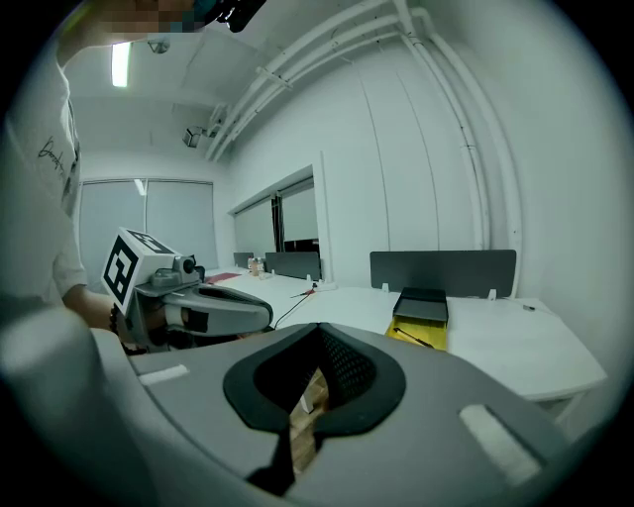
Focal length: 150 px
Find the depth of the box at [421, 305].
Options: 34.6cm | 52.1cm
52.1cm

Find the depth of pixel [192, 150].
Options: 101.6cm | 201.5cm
201.5cm

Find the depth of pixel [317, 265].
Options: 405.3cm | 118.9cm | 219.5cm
118.9cm

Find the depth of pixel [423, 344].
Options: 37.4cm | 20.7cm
37.4cm

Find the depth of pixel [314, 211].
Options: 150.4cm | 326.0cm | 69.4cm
150.4cm

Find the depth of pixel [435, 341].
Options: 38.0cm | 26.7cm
38.0cm

